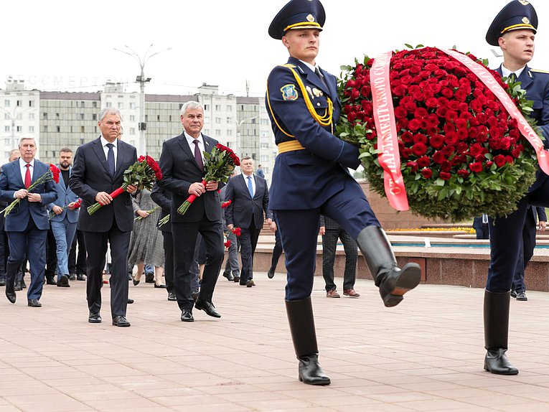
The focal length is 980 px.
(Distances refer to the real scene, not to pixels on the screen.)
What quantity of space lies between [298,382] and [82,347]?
2395 mm

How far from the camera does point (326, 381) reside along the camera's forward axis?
5.60m

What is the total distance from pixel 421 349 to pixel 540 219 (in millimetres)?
5819

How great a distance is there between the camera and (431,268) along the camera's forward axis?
49.6ft

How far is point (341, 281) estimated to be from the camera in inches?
642

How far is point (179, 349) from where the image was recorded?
7332 millimetres

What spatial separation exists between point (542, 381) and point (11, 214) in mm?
7520

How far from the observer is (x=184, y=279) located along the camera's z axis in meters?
9.63

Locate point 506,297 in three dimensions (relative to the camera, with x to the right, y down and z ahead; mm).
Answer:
(1433, 566, 6075)

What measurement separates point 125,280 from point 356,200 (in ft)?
14.1

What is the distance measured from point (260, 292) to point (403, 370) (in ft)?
25.7

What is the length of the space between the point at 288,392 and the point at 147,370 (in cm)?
120

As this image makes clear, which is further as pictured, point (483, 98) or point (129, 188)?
point (129, 188)

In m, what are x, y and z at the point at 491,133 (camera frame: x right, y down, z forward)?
(1.15, -0.39, 5.23)

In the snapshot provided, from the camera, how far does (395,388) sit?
5453 mm

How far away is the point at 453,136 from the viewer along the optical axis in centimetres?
519

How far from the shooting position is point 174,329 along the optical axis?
885 centimetres

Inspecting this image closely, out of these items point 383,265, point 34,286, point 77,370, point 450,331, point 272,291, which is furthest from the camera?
point 272,291

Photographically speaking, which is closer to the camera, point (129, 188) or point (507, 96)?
point (507, 96)

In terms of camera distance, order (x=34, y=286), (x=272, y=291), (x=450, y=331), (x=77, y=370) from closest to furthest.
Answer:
1. (x=77, y=370)
2. (x=450, y=331)
3. (x=34, y=286)
4. (x=272, y=291)

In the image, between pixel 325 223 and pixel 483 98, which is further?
pixel 325 223

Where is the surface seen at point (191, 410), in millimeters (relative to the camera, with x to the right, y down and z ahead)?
(-411, 1007, 4838)

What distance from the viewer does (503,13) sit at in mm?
6055
